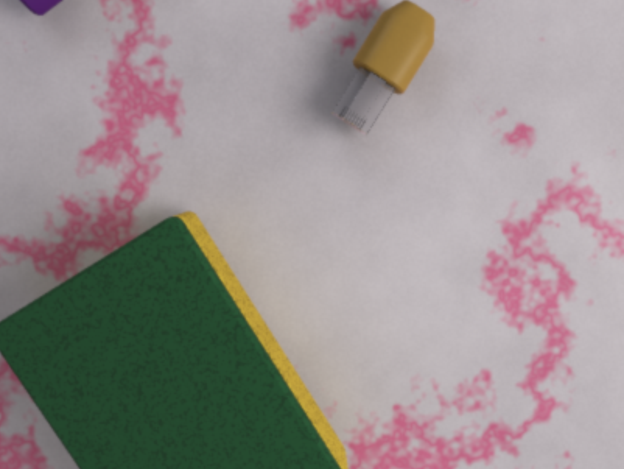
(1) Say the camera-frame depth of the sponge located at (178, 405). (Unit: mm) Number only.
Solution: 188
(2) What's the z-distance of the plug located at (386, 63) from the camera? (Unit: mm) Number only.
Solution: 196
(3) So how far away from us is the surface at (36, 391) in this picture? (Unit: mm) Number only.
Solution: 187
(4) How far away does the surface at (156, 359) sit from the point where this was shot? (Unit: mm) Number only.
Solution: 187
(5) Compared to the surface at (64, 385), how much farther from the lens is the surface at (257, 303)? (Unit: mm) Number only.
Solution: 29
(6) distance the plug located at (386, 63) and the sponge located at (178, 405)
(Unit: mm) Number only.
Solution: 107
